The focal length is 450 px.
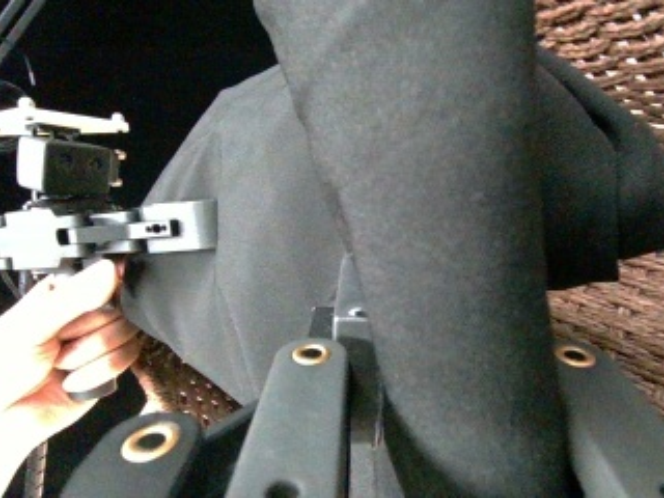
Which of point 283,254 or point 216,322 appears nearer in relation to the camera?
point 283,254

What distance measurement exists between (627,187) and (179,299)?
0.678ft

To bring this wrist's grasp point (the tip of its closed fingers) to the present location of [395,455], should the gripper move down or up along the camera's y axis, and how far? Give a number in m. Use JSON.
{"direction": "down", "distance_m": 0.026}

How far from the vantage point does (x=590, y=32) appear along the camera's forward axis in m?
0.195

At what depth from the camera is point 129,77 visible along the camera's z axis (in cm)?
104.3

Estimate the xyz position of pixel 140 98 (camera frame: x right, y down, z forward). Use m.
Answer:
(-0.435, -0.344, 1.067)

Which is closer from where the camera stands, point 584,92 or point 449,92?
point 449,92

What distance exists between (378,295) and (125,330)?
0.256 metres

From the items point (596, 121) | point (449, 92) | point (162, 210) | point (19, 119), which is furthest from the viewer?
point (19, 119)

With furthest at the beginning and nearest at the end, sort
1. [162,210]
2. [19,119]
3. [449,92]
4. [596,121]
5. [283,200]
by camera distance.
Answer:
1. [19,119]
2. [162,210]
3. [283,200]
4. [596,121]
5. [449,92]

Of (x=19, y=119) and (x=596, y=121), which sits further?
(x=19, y=119)

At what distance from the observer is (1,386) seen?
0.827 ft

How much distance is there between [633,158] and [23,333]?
28.0cm

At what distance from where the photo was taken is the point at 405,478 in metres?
0.068

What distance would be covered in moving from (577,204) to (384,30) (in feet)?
0.233

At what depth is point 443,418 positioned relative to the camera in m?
0.060

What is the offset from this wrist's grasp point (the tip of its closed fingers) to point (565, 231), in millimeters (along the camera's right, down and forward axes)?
(38, -11, -7)

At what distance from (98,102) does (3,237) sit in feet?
2.947

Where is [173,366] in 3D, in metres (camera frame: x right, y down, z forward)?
(-0.107, 0.080, 0.316)

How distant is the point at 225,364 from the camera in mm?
226

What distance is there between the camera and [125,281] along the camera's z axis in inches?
10.02

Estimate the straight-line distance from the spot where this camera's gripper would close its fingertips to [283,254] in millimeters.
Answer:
87

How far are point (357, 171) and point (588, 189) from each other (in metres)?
0.070

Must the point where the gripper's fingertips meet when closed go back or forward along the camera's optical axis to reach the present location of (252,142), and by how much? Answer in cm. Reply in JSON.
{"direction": "forward", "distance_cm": 9.3}

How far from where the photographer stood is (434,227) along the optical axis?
5.6 centimetres

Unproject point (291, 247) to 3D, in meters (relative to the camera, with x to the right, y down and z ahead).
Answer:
(-0.016, 0.000, 0.187)

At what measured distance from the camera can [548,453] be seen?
0.058 metres
